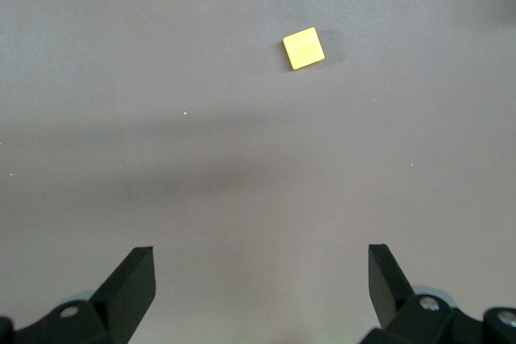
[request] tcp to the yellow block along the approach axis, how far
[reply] Roughly 0.402 meters ahead of the tips.
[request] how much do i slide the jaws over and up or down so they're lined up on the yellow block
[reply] Translate 0.041 meters to the right and 0.123 meters up.
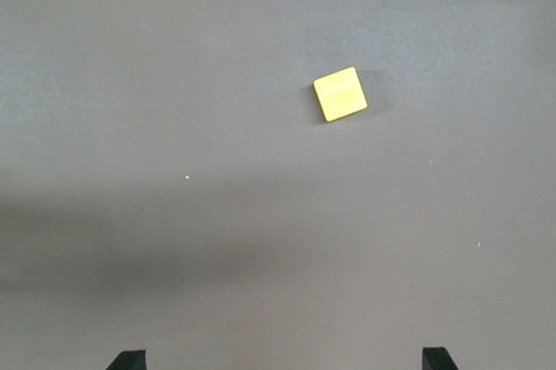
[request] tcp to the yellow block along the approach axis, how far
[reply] Roughly 0.400 meters ahead of the tips.
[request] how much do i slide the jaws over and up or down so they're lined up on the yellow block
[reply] Translate 0.041 meters to the right and 0.126 meters up.
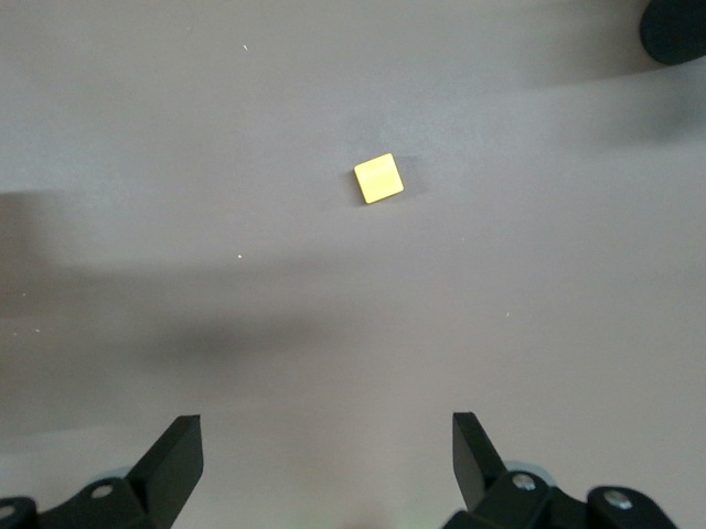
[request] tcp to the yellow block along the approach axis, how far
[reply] Roughly 0.398 meters ahead of the tips.
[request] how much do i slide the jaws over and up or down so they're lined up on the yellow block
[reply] Translate 0.044 meters to the right and 0.130 meters up.
